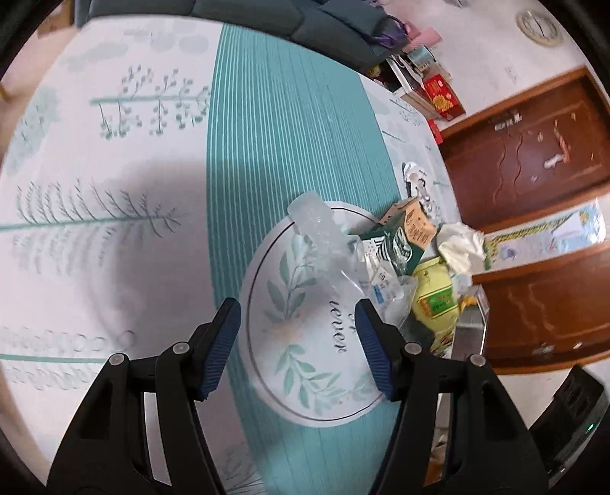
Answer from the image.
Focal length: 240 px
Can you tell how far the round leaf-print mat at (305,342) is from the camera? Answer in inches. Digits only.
7.0
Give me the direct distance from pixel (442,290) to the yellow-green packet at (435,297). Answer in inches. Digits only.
0.8
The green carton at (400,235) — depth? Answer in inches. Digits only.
8.4
